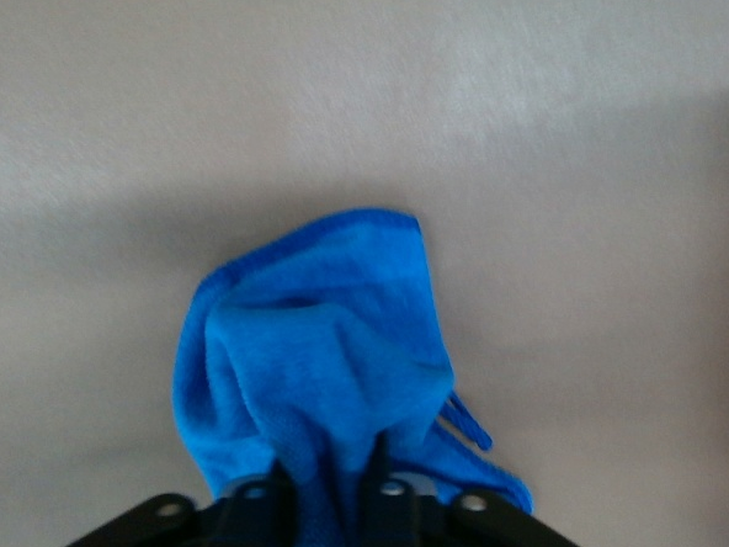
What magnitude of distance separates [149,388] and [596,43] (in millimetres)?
197

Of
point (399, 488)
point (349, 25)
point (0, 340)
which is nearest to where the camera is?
point (399, 488)

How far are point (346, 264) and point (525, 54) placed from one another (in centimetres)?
8.9

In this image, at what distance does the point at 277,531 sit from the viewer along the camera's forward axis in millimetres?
109

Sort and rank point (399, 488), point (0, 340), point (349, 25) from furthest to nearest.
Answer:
point (0, 340) > point (349, 25) > point (399, 488)

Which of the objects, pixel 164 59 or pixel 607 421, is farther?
pixel 607 421

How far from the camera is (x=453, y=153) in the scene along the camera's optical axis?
161 mm

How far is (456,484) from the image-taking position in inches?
6.37

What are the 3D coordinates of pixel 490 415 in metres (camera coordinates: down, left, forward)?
(0.055, -0.049, 0.182)

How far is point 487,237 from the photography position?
0.547ft

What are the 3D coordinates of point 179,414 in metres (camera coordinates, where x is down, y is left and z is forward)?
(0.045, 0.059, 0.150)

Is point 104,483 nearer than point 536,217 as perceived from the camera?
No

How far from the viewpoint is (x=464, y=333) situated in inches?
6.87

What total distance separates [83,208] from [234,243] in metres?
0.05

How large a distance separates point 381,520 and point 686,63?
6.60 inches

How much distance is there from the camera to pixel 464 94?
0.513ft

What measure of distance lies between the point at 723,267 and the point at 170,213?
198 millimetres

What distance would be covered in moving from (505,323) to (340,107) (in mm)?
95

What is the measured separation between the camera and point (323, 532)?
122 millimetres

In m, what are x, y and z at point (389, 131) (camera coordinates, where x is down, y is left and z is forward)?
(-0.047, -0.008, 0.159)

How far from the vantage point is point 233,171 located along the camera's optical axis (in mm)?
161

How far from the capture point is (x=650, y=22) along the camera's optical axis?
0.499 ft
